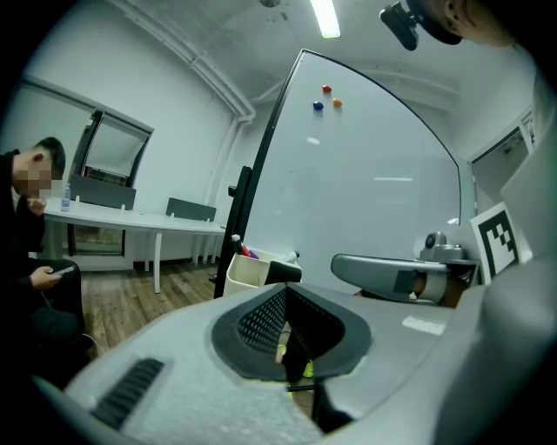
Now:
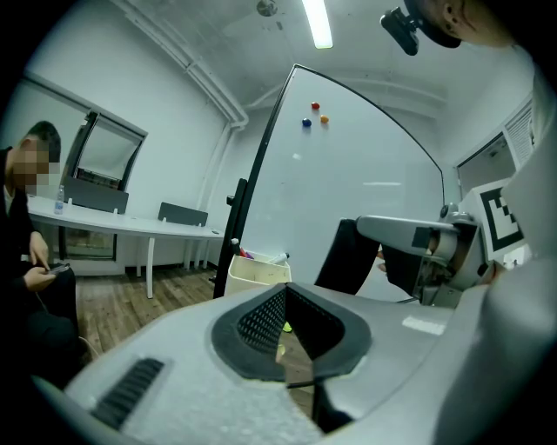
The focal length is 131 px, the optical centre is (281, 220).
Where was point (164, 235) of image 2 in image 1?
[171, 231]
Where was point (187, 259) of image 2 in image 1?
[195, 254]
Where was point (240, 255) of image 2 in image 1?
[242, 254]
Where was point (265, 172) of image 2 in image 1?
[272, 159]
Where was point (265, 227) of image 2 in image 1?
[271, 221]
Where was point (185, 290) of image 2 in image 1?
[193, 285]
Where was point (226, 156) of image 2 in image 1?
[234, 150]
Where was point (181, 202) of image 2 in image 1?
[189, 198]
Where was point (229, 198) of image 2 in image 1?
[231, 189]
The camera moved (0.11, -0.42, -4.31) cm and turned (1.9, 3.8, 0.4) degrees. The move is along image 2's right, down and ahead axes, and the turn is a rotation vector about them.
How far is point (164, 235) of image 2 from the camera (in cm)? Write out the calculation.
Same point in image 1: (171, 231)
Lens distortion: too large to triangulate
Estimated depth ~ 105.8 cm
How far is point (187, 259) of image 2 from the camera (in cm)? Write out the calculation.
Same point in image 1: (195, 254)
Lens distortion: too large to triangulate
Estimated depth ~ 192.8 cm
